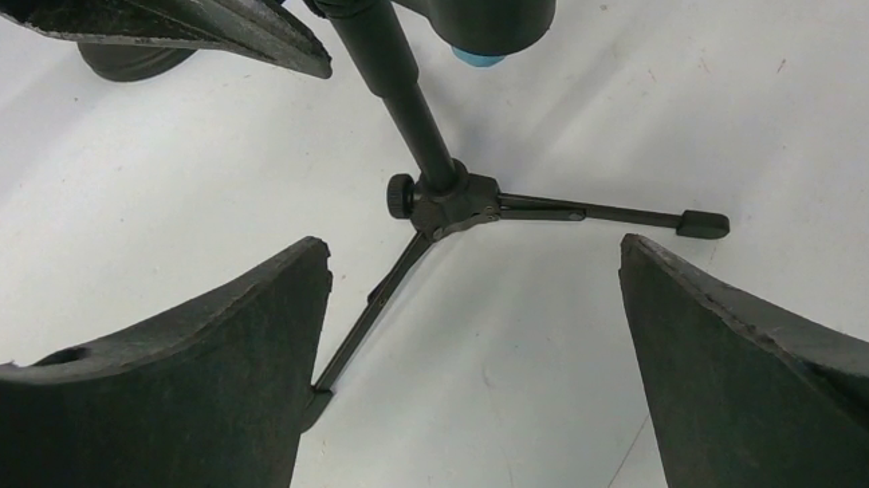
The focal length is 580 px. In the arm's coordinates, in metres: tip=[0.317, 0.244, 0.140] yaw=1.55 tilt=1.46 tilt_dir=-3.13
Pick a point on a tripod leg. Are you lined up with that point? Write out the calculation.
Tripod leg: pixel (381, 294)
Where the gripper would land, going straight down: (533, 372)
Offset right in the image ≈ -0.072 m
Offset up in the image ≈ 0.040 m
Image right, in the arm's axes = (cos(yaw), sin(yaw)) = (cos(1.55), sin(1.55)) = (0.021, 1.000)
Image up, in the arm's axes = (-sin(yaw), cos(yaw)) = (-1.000, 0.021)
Move = offset right × image right + offset up × image up = -0.072 × (0.021, 1.000) + 0.040 × (-1.000, 0.021) = (-0.042, -0.071) m
Target = tip + move = (0.317, 0.244) + (-0.042, -0.071) = (0.275, 0.173) m
Length of the move = √((-0.042)² + (-0.071)²) = 0.082 m
Lined up (within 0.02 m)? 0.082 ≥ 0.02, so no
